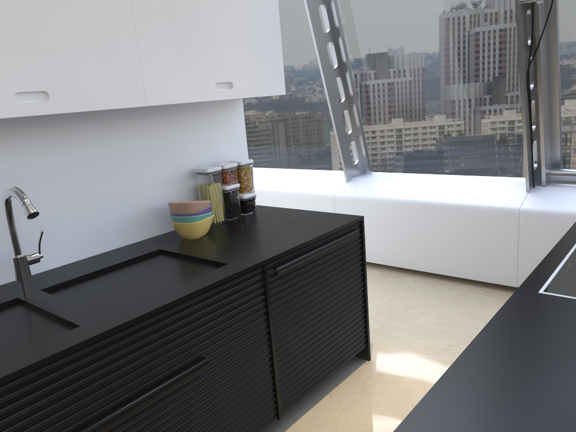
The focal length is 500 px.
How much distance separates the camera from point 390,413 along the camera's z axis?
2389mm

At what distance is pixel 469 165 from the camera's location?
406 centimetres

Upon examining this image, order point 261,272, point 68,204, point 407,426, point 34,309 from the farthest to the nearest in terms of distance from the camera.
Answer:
point 68,204 → point 261,272 → point 34,309 → point 407,426

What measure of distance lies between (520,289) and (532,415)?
663mm

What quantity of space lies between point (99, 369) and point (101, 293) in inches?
16.5

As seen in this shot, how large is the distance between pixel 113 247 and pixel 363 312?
4.52 feet

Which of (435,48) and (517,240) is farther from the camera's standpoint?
(435,48)

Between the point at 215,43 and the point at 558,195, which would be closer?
the point at 215,43

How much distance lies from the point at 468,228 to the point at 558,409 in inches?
110

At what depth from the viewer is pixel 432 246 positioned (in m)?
3.90

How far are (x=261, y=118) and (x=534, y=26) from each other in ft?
8.95

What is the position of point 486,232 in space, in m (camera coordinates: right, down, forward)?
(1.43, 0.12, 3.60)

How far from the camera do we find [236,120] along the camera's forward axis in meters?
3.01

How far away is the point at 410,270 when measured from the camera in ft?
13.8

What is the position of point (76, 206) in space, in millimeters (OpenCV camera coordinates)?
(-968, -43, 2287)

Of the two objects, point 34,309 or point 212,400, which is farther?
point 212,400

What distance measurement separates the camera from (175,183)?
270 centimetres

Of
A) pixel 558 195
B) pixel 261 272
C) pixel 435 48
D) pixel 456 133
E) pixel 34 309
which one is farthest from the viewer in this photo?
pixel 456 133

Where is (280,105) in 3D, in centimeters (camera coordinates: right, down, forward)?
(-8, -110, 496)

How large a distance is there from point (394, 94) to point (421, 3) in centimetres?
74

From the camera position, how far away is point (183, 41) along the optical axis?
225cm

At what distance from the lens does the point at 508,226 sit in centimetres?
349

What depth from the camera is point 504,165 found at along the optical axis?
3886 millimetres
